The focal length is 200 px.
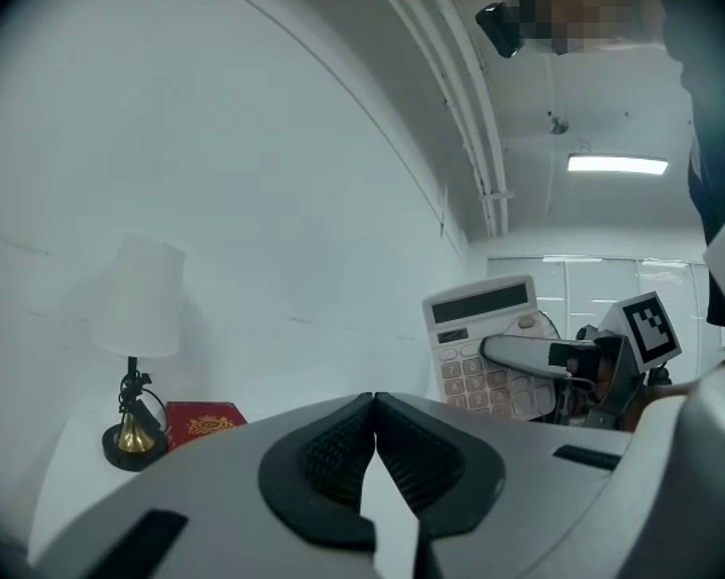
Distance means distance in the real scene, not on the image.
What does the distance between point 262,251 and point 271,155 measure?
30.0 cm

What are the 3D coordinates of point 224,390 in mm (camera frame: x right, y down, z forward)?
(-360, 259, 433)

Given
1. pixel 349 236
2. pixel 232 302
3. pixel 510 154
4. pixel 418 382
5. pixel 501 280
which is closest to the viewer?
pixel 501 280

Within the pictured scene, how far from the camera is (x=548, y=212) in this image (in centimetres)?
208.3

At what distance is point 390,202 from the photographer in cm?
103.3

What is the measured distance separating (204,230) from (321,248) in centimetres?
36.7

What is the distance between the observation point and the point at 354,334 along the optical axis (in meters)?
0.821

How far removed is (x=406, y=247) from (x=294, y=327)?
2.688ft

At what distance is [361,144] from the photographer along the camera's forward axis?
33.09 inches

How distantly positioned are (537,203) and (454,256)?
65.50 inches

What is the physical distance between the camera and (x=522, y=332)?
159 mm

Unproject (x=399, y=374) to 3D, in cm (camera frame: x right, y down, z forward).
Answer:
(22.1, 50.4, 112.5)

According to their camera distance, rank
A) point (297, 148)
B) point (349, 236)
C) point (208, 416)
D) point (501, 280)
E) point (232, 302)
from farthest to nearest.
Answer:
point (349, 236) → point (297, 148) → point (232, 302) → point (208, 416) → point (501, 280)

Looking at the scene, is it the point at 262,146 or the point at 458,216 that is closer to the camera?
the point at 262,146

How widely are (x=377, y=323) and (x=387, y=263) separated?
0.309m

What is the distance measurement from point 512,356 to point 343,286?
2.194ft

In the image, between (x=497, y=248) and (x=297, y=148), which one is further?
(x=497, y=248)

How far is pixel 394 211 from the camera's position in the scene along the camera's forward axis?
1066 mm

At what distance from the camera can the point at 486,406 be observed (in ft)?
0.522

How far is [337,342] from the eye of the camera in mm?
745

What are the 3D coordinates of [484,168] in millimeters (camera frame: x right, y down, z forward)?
(1105, -1127, 1537)

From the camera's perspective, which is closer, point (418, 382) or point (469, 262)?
point (418, 382)

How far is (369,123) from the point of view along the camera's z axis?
0.883 metres
